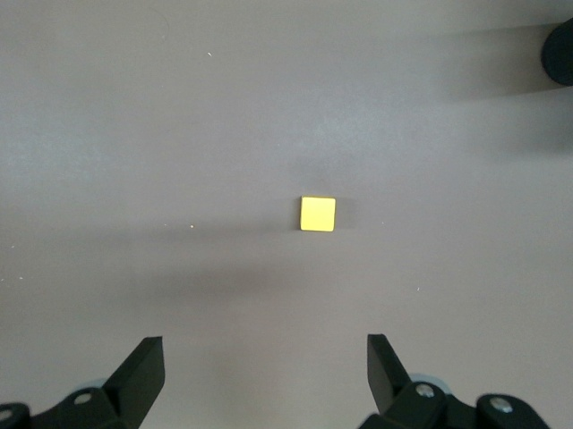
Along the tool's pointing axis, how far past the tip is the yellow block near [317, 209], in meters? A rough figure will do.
Estimated 0.36 m.

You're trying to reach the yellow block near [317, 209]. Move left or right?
Right, as far as I can tell.

